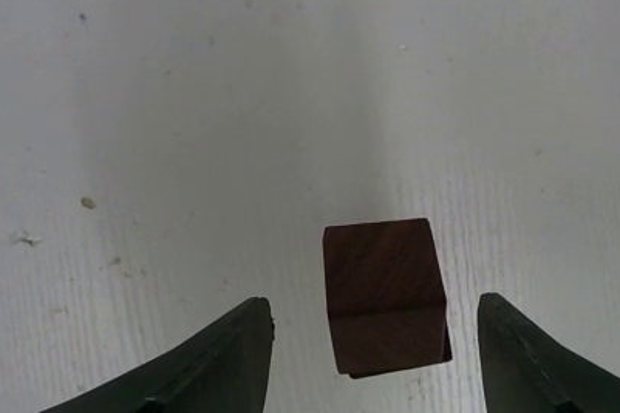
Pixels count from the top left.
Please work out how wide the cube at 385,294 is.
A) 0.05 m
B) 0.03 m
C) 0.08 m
B) 0.03 m
